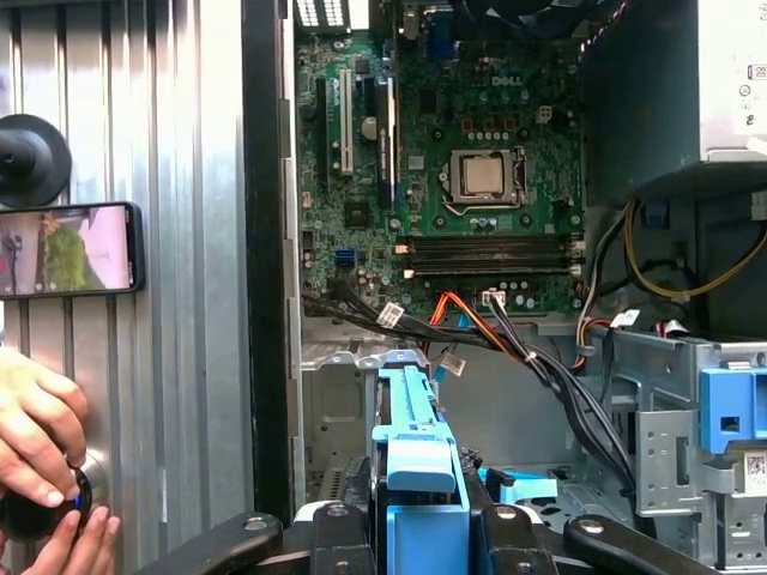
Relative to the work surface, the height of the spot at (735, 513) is 16.1 cm.
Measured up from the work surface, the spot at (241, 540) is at 33.0 cm.
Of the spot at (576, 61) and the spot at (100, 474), the spot at (576, 61) is higher.
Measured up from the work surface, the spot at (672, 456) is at 16.4 cm.
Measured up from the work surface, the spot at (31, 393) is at 4.0 cm.
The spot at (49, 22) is 0.0 cm above the work surface.
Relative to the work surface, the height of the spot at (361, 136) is 2.1 cm.
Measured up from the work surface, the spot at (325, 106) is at 2.2 cm.
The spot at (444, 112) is 2.0 cm above the work surface.
